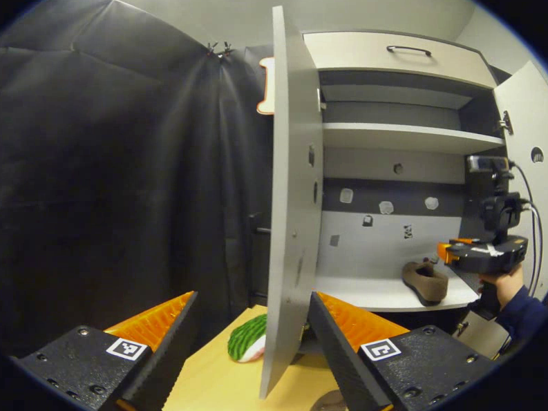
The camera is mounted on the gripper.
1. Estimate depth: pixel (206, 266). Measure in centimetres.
72.7 cm
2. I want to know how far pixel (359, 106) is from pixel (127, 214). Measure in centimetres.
69.7 cm
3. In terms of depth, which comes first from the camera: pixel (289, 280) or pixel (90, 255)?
pixel (289, 280)
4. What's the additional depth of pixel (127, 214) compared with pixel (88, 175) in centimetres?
10.9 cm
